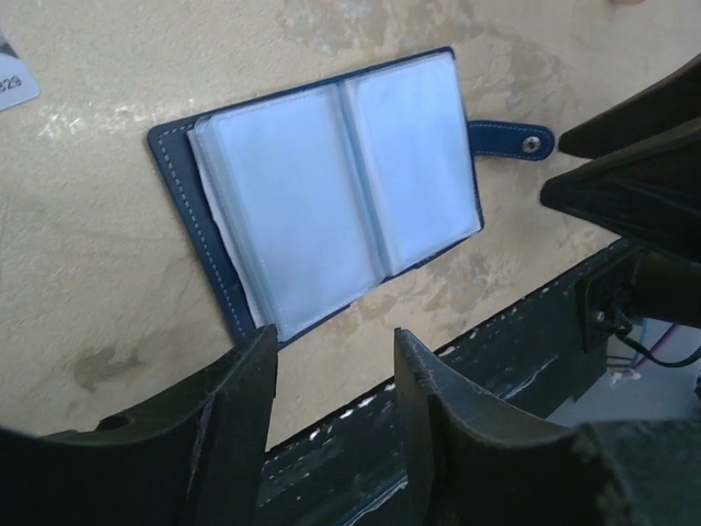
Operator: Suppose a radar at the camera lens pinged once. Would the echo off the blue strap at pixel column 493, row 137 arrive after the echo off the silvery credit card at pixel column 18, row 84?
Robot: Yes
Operator: Suppose the robot spins its wrist half a turn around the camera's viewing axis. Would the blue strap at pixel column 493, row 137 then appear right or left of the silvery credit card at pixel column 18, row 84?
Robot: Left
Operator: If the image gets a direction arrow showing which way the gripper must move to reach the silvery credit card at pixel column 18, row 84, does it point left or right?
Robot: Left
